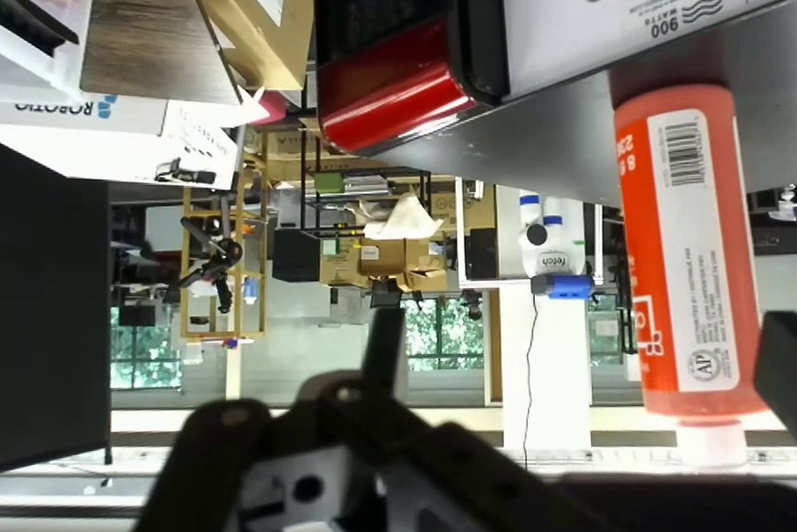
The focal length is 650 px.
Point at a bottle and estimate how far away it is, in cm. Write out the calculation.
Position in the image: (674, 125)
Opposite edges: (631, 284), (753, 271)
Span in the image = sqrt((753 - 631)^2 + (284 - 271)^2) = 123 px
Actual span: about 4.7 cm
Distance = focal length * actual span / span in the image = 650 * 4.7 / 123 = 24.8 cm
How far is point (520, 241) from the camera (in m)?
3.299
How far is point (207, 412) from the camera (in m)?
0.106
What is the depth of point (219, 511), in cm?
8.6
